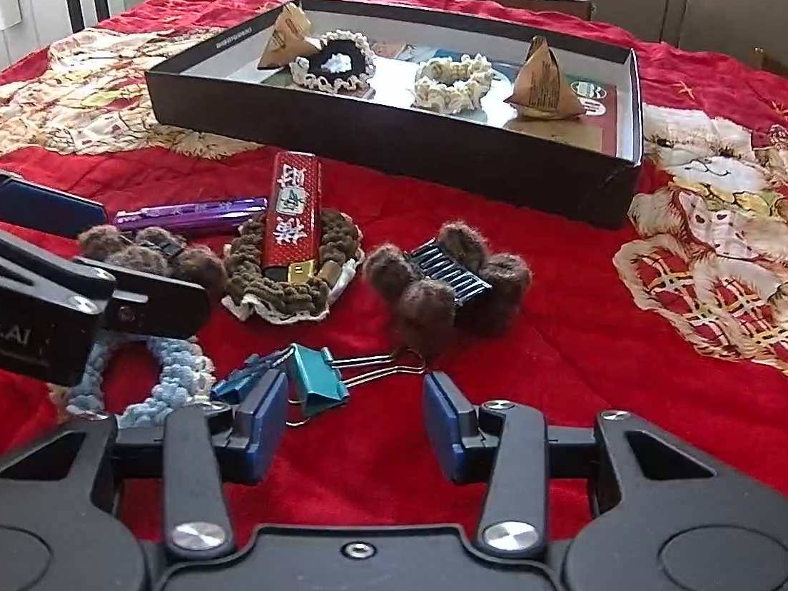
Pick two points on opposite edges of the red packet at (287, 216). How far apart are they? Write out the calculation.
Actual span ≈ 2.3 cm
Opposite edges: (267, 214), (318, 220)
Span in the image = √((318 − 267)² + (220 − 214)²) = 51 px
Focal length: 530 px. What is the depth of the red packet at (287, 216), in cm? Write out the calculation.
Distance = focal length × actual span / span in the image = 530 × 2.3 / 51 = 23.9 cm
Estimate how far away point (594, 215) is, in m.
0.25
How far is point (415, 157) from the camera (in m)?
0.28
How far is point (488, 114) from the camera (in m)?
0.34
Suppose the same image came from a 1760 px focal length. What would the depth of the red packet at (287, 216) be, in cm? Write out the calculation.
Distance = focal length × actual span / span in the image = 1760 × 2.3 / 51 = 79.4 cm
